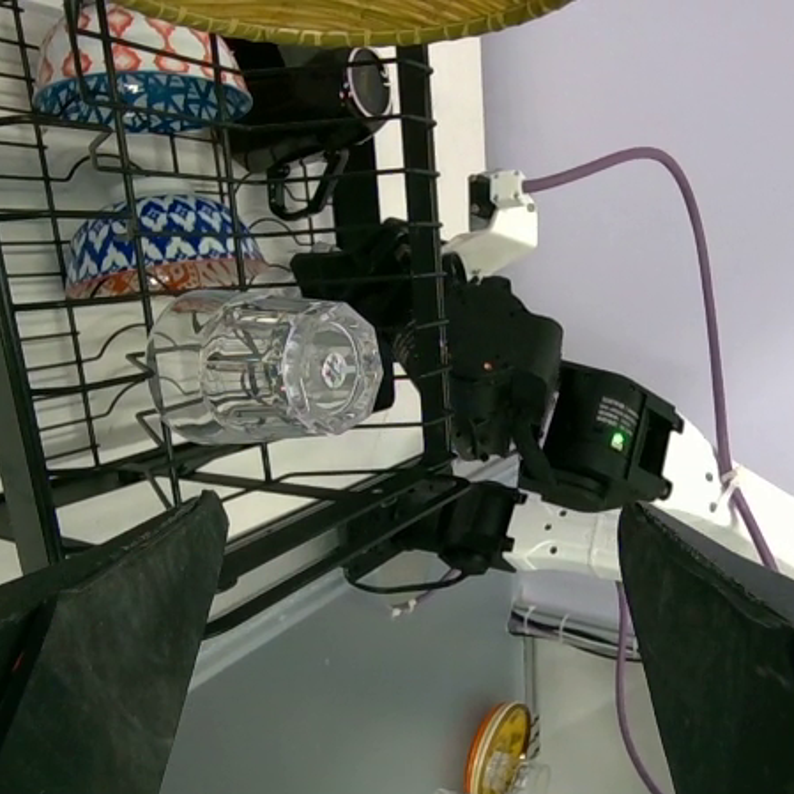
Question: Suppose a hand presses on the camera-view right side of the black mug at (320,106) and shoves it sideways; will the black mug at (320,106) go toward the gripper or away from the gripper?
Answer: away from the gripper

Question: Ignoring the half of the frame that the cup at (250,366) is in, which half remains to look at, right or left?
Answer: right

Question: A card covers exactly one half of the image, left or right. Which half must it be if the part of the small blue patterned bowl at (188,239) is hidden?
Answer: left

